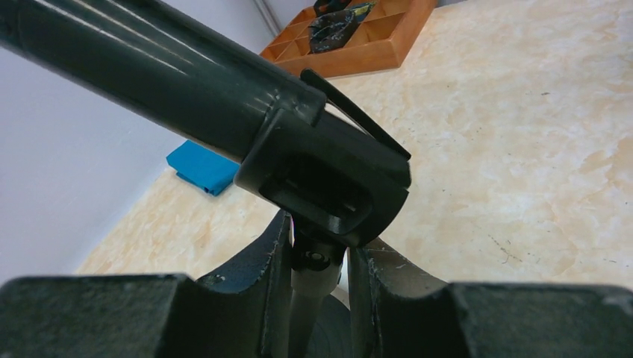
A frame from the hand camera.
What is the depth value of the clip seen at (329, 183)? 94 millimetres
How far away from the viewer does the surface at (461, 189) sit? 308 millimetres
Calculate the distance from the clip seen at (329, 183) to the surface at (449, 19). 567 millimetres
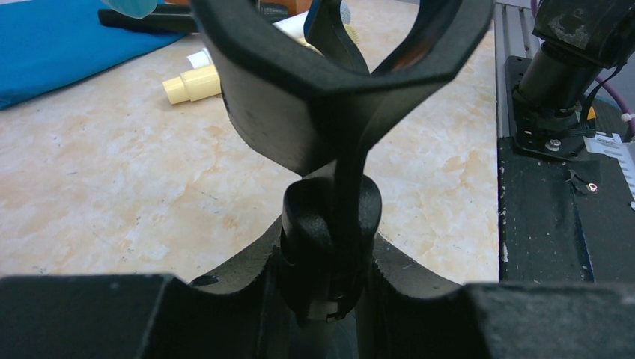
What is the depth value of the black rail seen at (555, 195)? 291 millimetres
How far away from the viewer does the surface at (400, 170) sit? 305 millimetres
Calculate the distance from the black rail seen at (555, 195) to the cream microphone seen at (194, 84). 366 millimetres
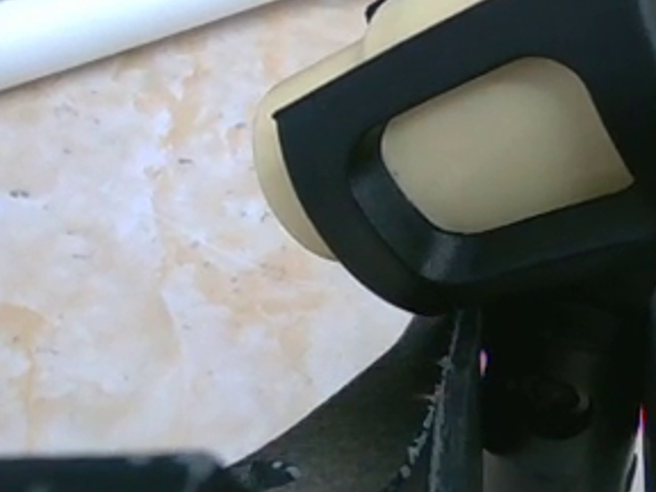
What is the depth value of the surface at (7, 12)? 395 millimetres
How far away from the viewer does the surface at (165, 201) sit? 377 millimetres
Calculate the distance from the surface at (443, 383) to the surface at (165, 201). 287 millimetres
